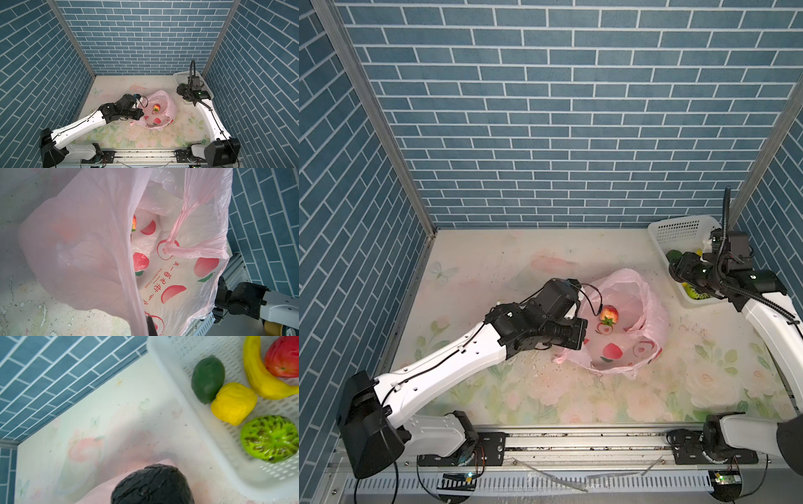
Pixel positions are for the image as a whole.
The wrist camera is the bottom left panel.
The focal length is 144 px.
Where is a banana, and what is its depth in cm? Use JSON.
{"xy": [259, 377], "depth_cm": 25.9}
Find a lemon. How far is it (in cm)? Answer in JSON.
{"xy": [233, 403], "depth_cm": 24.0}
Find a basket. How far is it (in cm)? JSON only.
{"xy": [158, 360], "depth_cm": 28.3}
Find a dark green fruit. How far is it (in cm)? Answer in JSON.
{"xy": [208, 379], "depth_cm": 26.8}
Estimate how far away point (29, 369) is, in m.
0.423
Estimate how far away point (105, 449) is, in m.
0.446
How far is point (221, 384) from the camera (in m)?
0.274
